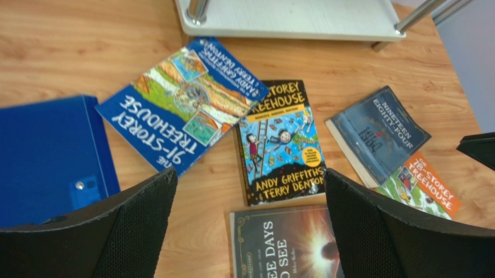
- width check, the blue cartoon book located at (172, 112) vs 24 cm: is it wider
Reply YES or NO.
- NO
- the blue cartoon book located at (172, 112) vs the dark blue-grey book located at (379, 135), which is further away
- the dark blue-grey book
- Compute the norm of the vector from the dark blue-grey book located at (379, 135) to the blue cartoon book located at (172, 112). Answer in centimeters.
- 38.5 cm
